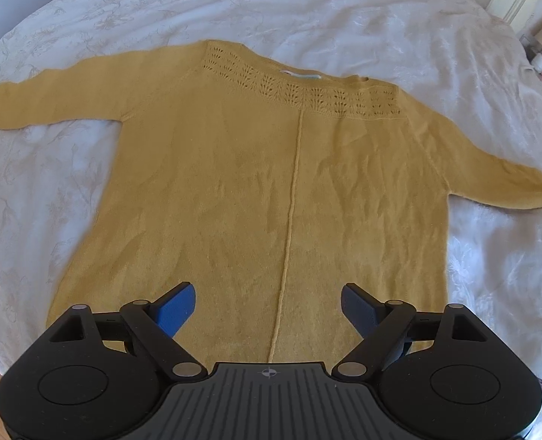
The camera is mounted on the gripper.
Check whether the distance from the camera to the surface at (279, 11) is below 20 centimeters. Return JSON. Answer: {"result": false}
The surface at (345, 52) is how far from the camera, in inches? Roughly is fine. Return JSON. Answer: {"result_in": 15}
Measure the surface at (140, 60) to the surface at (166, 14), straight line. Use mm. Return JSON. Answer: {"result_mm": 160}
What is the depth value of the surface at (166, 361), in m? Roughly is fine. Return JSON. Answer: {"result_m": 0.06}
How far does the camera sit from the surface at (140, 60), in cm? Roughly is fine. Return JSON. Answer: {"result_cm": 33}
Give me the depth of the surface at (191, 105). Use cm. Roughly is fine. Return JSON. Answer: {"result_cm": 31}
